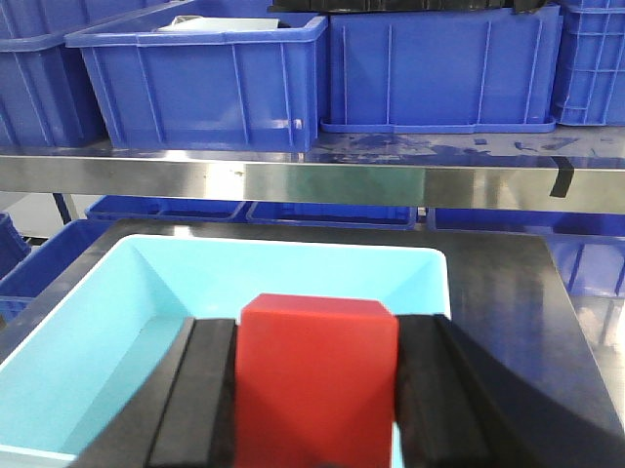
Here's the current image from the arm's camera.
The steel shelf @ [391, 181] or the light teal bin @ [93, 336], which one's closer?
light teal bin

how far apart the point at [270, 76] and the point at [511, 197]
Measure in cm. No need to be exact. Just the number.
35

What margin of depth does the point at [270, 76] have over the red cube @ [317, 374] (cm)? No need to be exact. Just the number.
55

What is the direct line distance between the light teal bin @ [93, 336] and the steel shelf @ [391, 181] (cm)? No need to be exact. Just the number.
38

